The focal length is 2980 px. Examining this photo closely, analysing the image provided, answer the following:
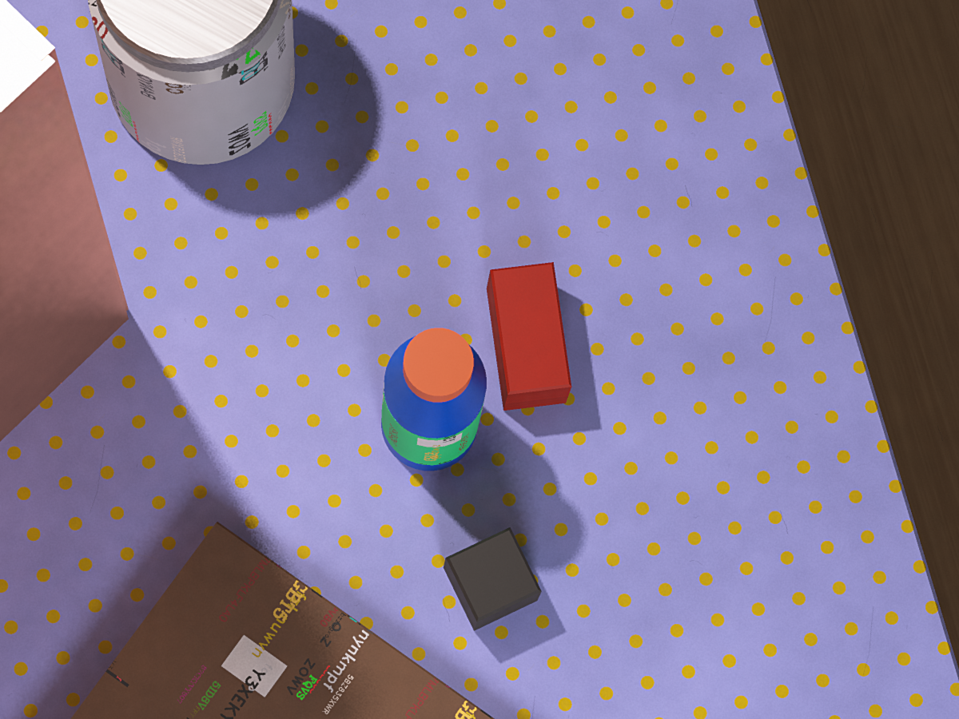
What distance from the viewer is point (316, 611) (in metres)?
1.37

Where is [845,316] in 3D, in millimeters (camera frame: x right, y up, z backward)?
(175, 20, -1426)

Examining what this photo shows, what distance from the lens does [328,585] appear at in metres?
1.39

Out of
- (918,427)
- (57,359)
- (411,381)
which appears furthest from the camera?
(918,427)

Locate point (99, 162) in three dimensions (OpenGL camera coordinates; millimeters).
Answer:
(-181, 94, -1425)

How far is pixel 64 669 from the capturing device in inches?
53.98

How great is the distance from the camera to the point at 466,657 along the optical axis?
138.1 cm

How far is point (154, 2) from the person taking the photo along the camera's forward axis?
1.29 meters

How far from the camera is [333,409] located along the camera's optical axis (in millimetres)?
1404

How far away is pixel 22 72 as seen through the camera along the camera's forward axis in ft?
3.40

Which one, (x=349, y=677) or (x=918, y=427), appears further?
(x=918, y=427)

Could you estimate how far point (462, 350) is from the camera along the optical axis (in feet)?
4.19

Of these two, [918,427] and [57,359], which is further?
[918,427]

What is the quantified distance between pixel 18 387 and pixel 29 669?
0.434 feet

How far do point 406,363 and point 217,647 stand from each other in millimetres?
179

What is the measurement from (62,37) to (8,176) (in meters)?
0.35

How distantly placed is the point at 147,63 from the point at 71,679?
0.944 feet
